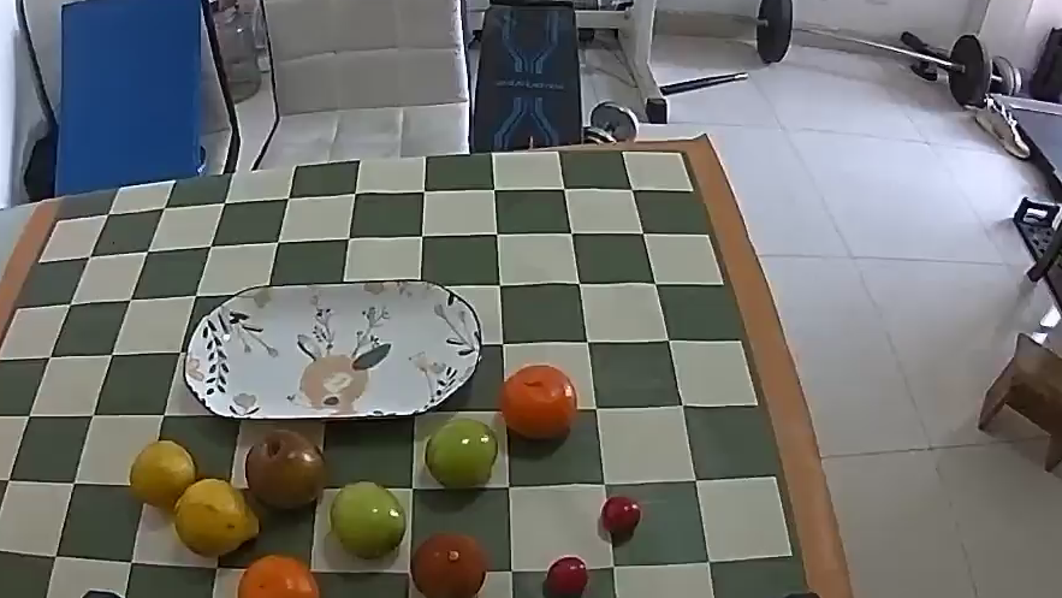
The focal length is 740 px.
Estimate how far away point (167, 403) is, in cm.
66.1
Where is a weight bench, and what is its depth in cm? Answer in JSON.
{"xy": [527, 75], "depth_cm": 190.6}
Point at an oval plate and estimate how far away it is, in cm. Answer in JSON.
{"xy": [332, 351], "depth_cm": 67.8}
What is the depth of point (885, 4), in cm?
221.2
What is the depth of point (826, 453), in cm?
139.7
